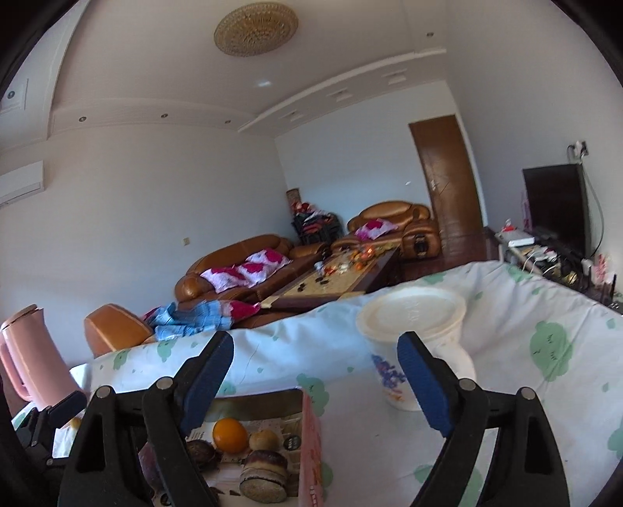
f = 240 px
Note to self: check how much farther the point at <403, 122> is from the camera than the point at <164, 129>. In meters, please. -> around 0.99 m
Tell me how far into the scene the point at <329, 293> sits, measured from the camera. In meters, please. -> around 1.52 m
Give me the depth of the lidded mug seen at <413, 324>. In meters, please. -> around 0.18 m
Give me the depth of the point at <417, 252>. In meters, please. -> around 2.95 m
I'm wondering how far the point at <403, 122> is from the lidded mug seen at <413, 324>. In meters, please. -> around 4.41 m
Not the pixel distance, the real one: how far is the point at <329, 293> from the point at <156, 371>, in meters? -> around 1.27 m
